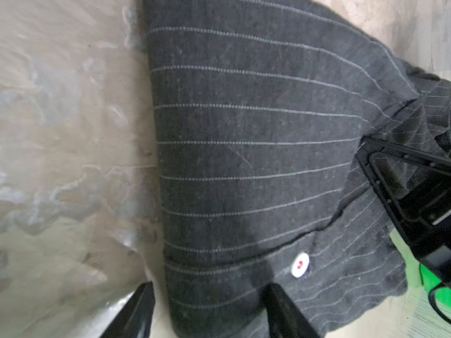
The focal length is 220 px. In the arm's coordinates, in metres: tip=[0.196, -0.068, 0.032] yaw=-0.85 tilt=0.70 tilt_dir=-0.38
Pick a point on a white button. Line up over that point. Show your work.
White button: at (299, 265)
Spot straight below the gripper: (207, 297)
Gap right in the image ≈ 0.056 m
Gap up in the image ≈ -0.003 m
Image right, in the arm's axes = (cos(yaw), sin(yaw)) = (cos(-0.85), sin(-0.85)) = (0.660, -0.751)
Image up, in the arm's axes = (-sin(yaw), cos(yaw)) = (0.751, 0.660)
Move = gap right × image right + gap up × image up = 0.056 × (0.660, -0.751) + (-0.003) × (0.751, 0.660) = (0.035, -0.044) m
New position = tip + move = (0.196, -0.068) + (0.035, -0.044) = (0.231, -0.112) m
Distance to move = √(0.035² + (-0.044)²) = 0.056 m
Lined up already (within 0.02 m)? 0.056 ≥ 0.02, so no
